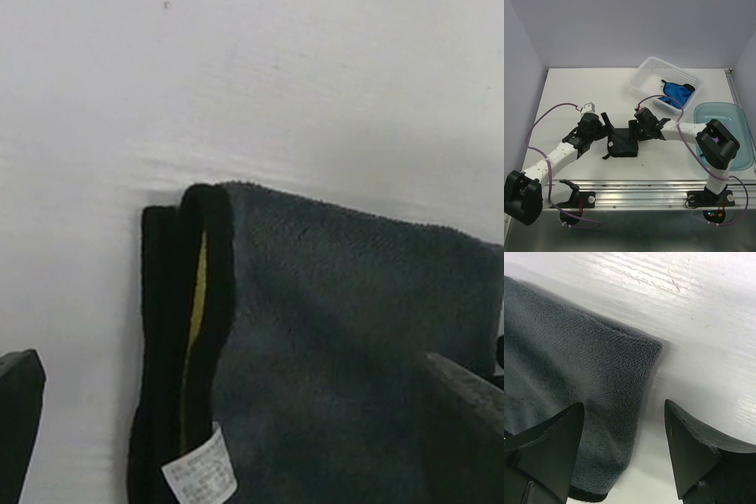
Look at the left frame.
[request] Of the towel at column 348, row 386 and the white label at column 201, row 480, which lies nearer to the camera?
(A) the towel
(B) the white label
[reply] (B) the white label
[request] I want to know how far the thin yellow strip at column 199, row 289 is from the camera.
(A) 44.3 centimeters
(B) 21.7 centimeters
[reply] (B) 21.7 centimeters
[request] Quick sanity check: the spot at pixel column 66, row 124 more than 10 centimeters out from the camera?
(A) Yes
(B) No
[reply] (A) Yes
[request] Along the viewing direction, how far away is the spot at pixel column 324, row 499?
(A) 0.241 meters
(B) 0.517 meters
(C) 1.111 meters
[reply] (A) 0.241 meters
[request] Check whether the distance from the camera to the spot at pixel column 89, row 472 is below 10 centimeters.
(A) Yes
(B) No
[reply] (B) No
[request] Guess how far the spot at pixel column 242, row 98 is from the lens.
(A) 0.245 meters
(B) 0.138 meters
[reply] (A) 0.245 meters
